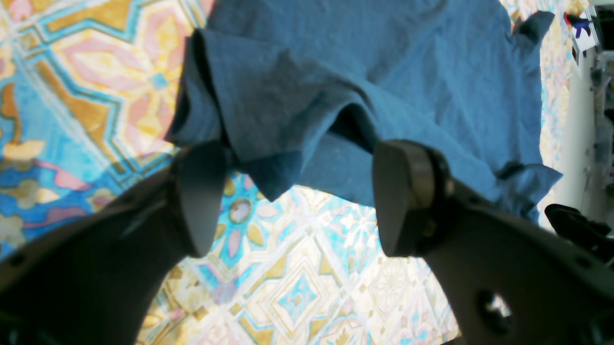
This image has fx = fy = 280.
Along the camera's viewing axis, the spot at (358, 286) is 10.0 inches out.
Straight-line distance, the spot at (273, 225) to the spot at (466, 284): 5.5 inches.
The estimated depth of the spot at (466, 284) from the camera is 2.9 inches.
Seen from the camera, the spot at (100, 109) lies at a depth of 5.3 inches.
Measured from the camera, the closer of the spot at (443, 33) and the spot at (273, 225) is the spot at (273, 225).
The spot at (408, 30) appears at a camera distance of 10.5 inches.
Seen from the camera, the spot at (527, 124) lies at a depth of 19.1 inches.
